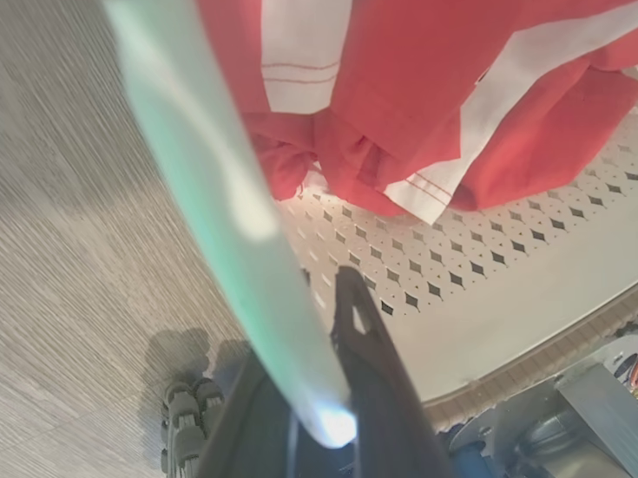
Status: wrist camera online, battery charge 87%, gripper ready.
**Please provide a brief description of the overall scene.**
The photo looks down at red fabric with white stripes lying against a pale surface perforated with diamond-shaped holes. A blurred, pale green bar crosses the foreground above dark gripper fingers, and a greyish wood-grain floor is visible on the left. Some mechanical parts appear in the lower right corner.

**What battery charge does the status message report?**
87%

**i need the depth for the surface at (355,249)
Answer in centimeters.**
20.9 centimetres

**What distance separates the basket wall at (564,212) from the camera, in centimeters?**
21.4 centimetres

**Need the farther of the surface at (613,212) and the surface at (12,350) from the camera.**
the surface at (12,350)

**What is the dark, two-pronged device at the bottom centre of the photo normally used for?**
It is normally used for grasping and holding objects.

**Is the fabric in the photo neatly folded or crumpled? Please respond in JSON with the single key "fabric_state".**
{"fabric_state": "crumpled"}

